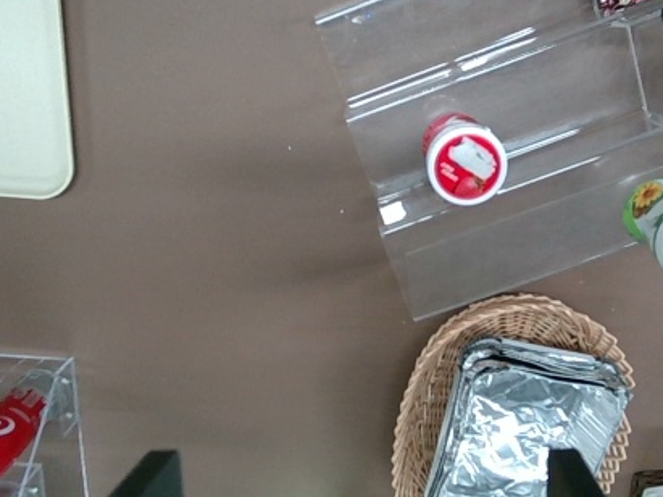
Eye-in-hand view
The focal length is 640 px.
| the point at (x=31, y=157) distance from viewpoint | 60.7 centimeters. |
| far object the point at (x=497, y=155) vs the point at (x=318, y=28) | The point at (x=318, y=28). |
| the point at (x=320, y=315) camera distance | 64.1 centimeters. |
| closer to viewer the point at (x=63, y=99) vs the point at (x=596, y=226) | The point at (x=596, y=226). |
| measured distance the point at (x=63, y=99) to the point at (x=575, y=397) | 52.0 centimeters. |
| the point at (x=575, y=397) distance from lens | 55.8 centimeters. |
